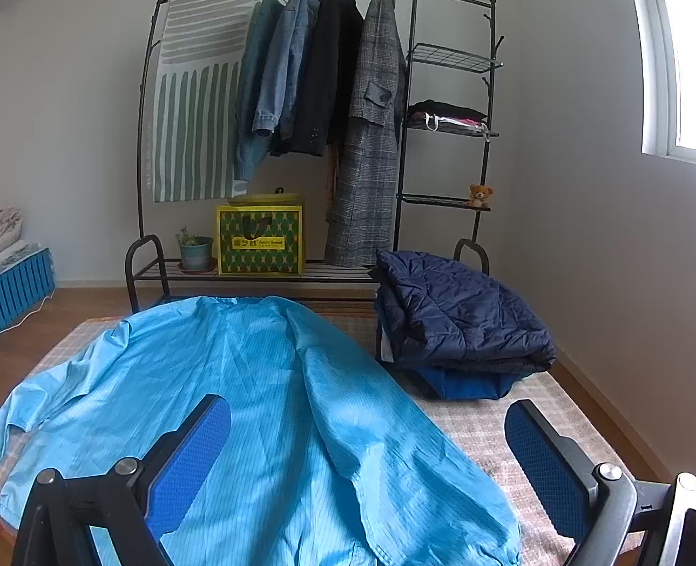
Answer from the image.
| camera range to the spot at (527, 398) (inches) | 21.1 |
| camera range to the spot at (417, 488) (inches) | 13.5 |
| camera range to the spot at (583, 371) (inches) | 41.9 |
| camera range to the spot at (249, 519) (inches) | 11.6 |
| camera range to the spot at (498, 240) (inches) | 70.0 |
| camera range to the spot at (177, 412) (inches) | 17.6 |
